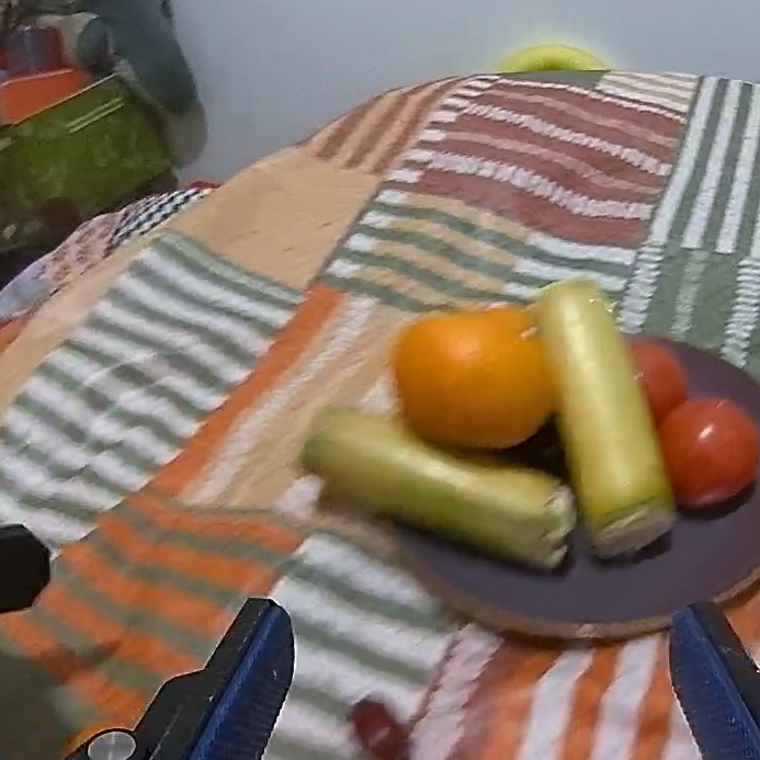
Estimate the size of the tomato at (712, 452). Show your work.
Real size ≈ 4.3 cm
Edges: (698, 399), (726, 499)
Size in pixels = sqrt((726 - 698)^2 + (499 - 399)^2) = 104 px
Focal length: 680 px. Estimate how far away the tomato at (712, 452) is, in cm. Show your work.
Depth = focal length * real size / size in pixels = 680 * 4.3 / 104 = 28.1 cm
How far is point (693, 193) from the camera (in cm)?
47.4
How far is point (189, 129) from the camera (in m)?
1.483
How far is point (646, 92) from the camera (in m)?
0.547
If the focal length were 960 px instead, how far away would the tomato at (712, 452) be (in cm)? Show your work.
Depth = focal length * real size / size in pixels = 960 * 4.3 / 104 = 39.7 cm
